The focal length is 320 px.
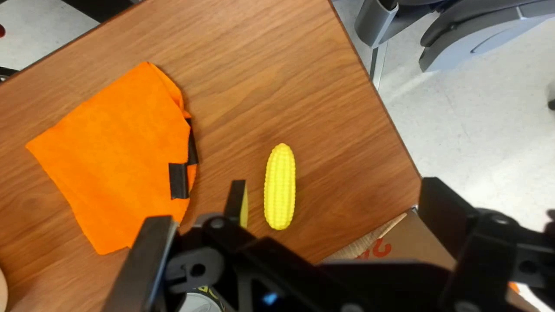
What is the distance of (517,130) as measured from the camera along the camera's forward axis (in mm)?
1115

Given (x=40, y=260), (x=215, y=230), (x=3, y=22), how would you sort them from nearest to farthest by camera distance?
(x=215, y=230) → (x=40, y=260) → (x=3, y=22)

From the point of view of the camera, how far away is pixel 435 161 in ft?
3.672

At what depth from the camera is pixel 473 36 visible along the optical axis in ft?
1.434

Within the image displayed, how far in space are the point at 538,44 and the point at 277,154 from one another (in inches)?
47.47

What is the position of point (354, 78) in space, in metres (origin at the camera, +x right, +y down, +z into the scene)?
(0.081, -0.086, 0.347)

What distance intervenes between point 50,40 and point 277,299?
4.243ft

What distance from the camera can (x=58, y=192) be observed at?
1.126 feet

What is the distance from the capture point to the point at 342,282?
84mm

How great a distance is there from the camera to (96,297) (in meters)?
0.362

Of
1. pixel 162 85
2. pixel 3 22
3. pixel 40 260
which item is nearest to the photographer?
pixel 162 85

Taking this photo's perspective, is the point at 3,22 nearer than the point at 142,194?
No

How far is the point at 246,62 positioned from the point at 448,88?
97.2 cm

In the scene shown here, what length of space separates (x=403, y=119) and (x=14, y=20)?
1327 mm

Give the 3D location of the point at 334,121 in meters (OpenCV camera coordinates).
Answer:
(0.061, -0.040, 0.352)

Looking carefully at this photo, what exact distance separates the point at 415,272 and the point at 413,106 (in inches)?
43.17

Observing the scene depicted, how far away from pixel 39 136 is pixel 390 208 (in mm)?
383

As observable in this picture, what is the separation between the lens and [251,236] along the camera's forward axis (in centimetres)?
10.6

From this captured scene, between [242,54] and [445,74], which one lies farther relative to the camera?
[445,74]

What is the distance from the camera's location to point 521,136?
3.669ft

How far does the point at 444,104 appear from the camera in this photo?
108.8 centimetres

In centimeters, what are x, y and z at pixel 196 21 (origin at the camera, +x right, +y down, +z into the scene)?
(-8.6, -14.1, 32.9)

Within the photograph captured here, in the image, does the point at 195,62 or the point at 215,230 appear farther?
the point at 195,62
